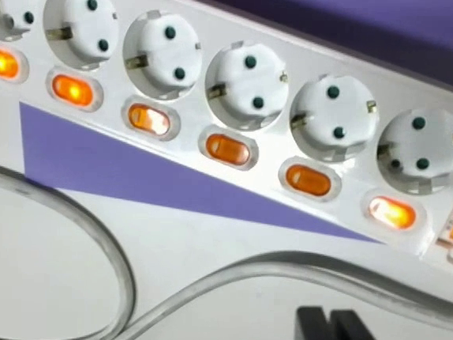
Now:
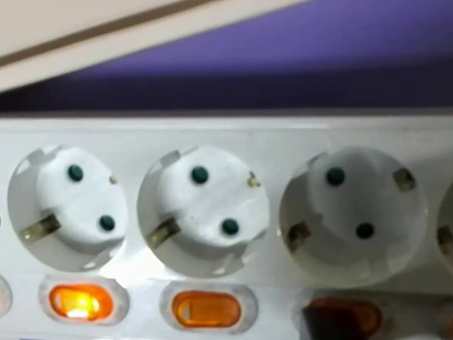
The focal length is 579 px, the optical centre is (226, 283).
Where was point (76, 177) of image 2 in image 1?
[92, 7]
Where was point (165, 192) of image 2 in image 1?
[145, 36]
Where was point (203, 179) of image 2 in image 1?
[171, 36]
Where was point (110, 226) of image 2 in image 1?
[104, 48]
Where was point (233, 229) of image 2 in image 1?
[181, 76]
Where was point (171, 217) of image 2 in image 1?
[145, 54]
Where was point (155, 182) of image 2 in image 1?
[140, 27]
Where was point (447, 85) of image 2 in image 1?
[337, 28]
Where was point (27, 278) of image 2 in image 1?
[42, 63]
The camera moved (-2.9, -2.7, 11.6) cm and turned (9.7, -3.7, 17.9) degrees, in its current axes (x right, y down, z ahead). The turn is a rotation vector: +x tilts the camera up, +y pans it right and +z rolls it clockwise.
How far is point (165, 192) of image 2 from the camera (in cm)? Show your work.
Same point in image 1: (145, 36)
Lens distortion: small
Without the rotation = (145, 36) rotated by (-9.7, 3.7, -17.9) degrees = (133, 174)
Parallax in x = 133 - 165 = -32 px
Pixels from centre = 133 - 226 = -93 px
Depth = (focal length × move right - pixels from centre × move ahead) / parallax = (579 × (-2.9) - (-93) × 11.6) / (-32) = (-1679.1 - (-1078.8)) / (-32) = -600.3 / (-32) = 18.8 cm
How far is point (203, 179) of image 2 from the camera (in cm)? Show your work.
Same point in image 1: (171, 36)
Lens distortion: small
Without the rotation = (171, 36) rotated by (-9.7, 3.7, -17.9) degrees = (156, 166)
Parallax in x = 156 - 203 = -47 px
Pixels from centre = 156 - 226 = -70 px
Depth = (focal length × move right - pixels from centre × move ahead) / parallax = (579 × (-2.9) - (-70) × 11.6) / (-47) = (-1679.1 - (-812)) / (-47) = -867.1 / (-47) = 18.4 cm
